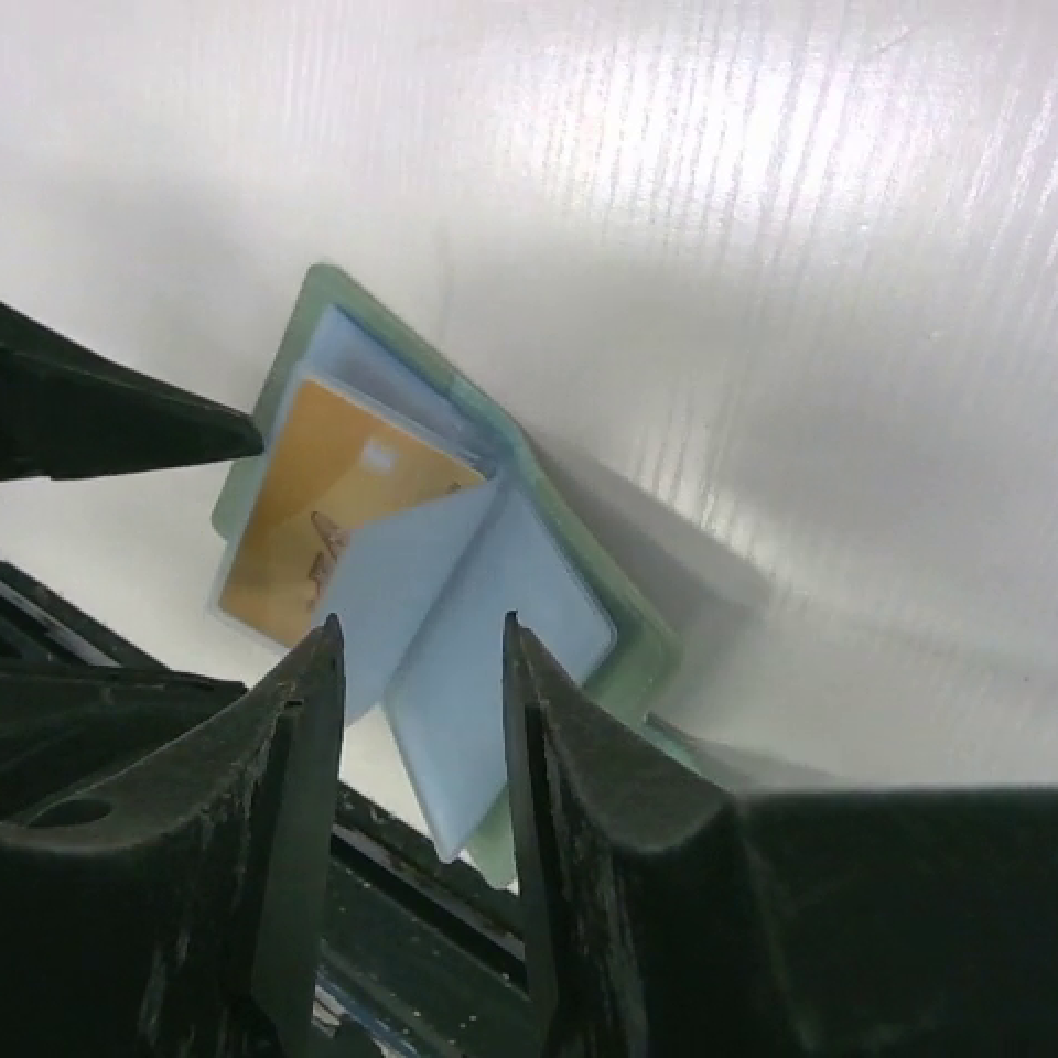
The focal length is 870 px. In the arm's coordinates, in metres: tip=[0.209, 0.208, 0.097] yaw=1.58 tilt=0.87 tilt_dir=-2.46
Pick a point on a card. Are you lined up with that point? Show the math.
Card: at (347, 468)
Where the gripper would land if it went straight down: (635, 548)
Error right in the image ≈ -0.066 m
Error up in the image ≈ 0.019 m
Image right, in the arm's axes = (cos(yaw), sin(yaw)) = (cos(1.58), sin(1.58)) = (-0.009, 1.000)
Image up, in the arm's axes = (-sin(yaw), cos(yaw)) = (-1.000, -0.009)
Move = error right × image right + error up × image up = -0.066 × (-0.009, 1.000) + 0.019 × (-1.000, -0.009) = (-0.018, -0.066) m
Goal = tip + move = (0.209, 0.208) + (-0.018, -0.066) = (0.191, 0.142) m
Distance to move = √((-0.018)² + (-0.066)²) = 0.068 m
Lined up (within 0.02 m)? 0.068 ≥ 0.02, so no
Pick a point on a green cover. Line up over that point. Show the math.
Green cover: at (644, 655)
Where the gripper would land if it went straight down: (635, 548)
Error right in the image ≈ 0.010 m
Error up in the image ≈ -0.021 m
Image right, in the arm's axes = (cos(yaw), sin(yaw)) = (cos(1.58), sin(1.58)) = (-0.009, 1.000)
Image up, in the arm's axes = (-sin(yaw), cos(yaw)) = (-1.000, -0.009)
Move = error right × image right + error up × image up = 0.010 × (-0.009, 1.000) + (-0.021) × (-1.000, -0.009) = (0.021, 0.010) m
Goal = tip + move = (0.209, 0.208) + (0.021, 0.010) = (0.230, 0.218) m
Distance to move = √(0.021² + 0.010²) = 0.023 m
Already lined up (within 0.02 m)? 0.023 ≥ 0.02, so no
